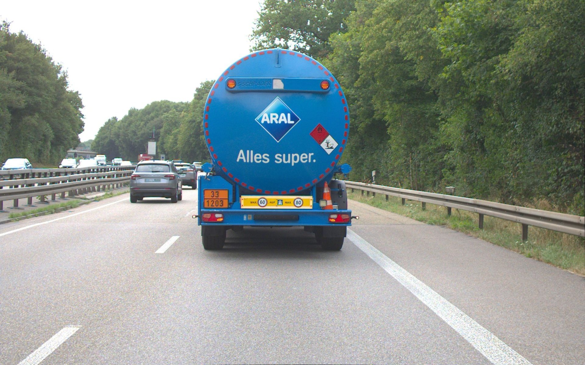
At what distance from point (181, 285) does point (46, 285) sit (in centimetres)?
169

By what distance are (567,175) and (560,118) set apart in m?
1.77

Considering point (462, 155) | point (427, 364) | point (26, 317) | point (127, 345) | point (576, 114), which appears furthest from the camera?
point (462, 155)

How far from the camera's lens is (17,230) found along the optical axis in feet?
77.4

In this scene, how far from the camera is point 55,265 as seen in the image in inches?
611

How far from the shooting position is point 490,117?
1492 inches

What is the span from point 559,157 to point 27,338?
21.4m

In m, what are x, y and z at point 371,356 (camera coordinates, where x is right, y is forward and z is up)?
(0.66, 8.46, -1.43)

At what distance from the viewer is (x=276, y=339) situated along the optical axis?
917cm

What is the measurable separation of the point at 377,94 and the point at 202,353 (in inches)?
2035

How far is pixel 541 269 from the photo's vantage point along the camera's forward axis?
15844 mm

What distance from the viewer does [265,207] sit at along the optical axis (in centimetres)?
1589

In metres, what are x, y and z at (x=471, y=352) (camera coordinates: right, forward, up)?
(1.52, 8.76, -1.45)

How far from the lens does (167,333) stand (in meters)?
9.51

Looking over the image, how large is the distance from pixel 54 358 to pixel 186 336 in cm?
150

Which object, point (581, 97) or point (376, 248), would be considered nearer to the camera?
point (376, 248)

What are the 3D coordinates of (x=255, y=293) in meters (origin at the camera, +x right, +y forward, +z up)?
(-0.42, 12.52, -1.37)

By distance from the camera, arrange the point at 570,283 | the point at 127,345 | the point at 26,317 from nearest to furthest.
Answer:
the point at 127,345 → the point at 26,317 → the point at 570,283

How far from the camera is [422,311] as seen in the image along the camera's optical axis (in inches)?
439

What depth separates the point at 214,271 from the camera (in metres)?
15.4

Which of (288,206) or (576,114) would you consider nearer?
(288,206)

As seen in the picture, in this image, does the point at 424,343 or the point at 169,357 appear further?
the point at 424,343

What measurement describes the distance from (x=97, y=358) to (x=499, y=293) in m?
6.08
